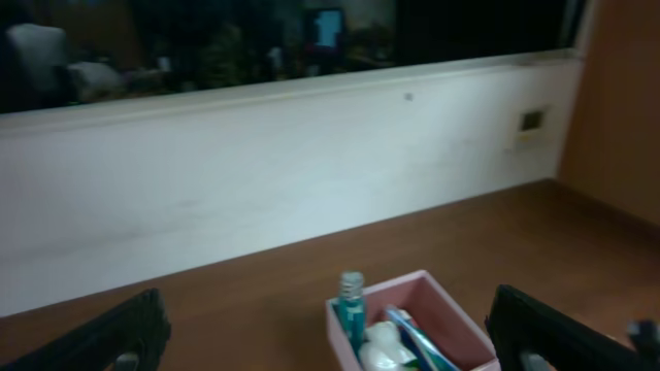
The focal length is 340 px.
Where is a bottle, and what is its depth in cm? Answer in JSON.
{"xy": [352, 310], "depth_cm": 48.5}
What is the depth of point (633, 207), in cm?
89.1
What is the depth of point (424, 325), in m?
0.618
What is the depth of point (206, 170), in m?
0.687
